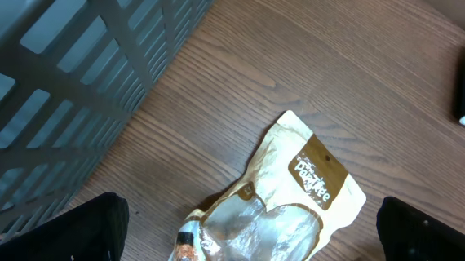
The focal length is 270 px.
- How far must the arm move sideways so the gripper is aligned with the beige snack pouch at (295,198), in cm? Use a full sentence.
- The lateral move that lines the hand up with the beige snack pouch at (295,198) is 5.0 centimeters to the right.
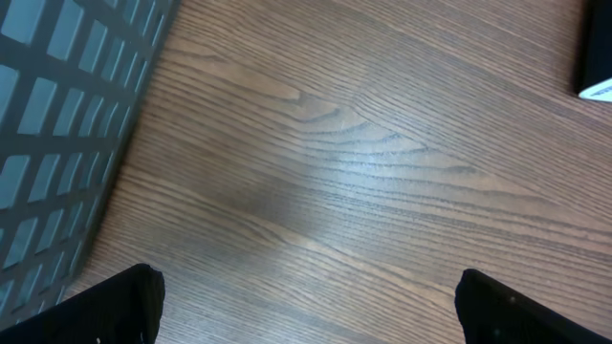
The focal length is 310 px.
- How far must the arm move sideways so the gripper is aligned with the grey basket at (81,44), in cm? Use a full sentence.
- The lateral move that lines the hand up with the grey basket at (81,44) is 10.9 centimeters to the left.
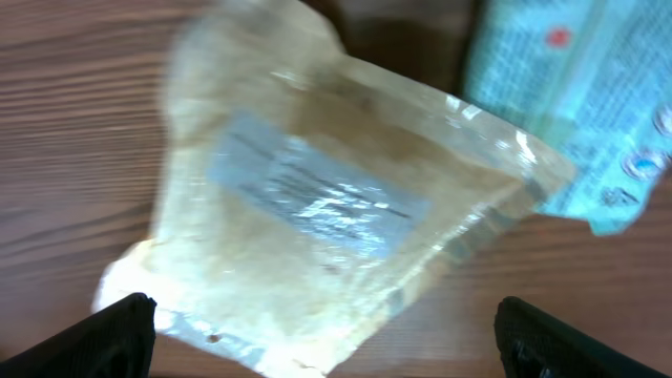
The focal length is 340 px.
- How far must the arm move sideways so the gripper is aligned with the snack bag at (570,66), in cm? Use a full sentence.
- The lateral move that lines the hand up with the snack bag at (570,66) is 8.6 centimeters to the right.
